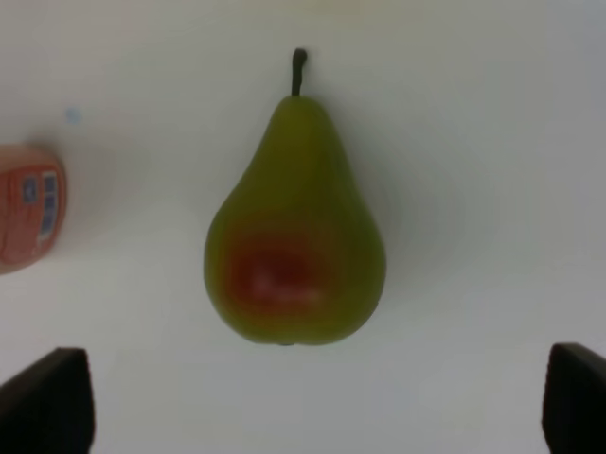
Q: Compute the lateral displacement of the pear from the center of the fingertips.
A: left: 0.3 inches
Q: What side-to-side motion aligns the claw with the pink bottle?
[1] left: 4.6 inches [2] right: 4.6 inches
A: 1
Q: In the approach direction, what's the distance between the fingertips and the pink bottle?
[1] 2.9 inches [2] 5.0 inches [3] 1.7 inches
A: 2
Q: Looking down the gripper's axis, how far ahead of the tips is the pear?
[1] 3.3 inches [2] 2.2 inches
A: 1
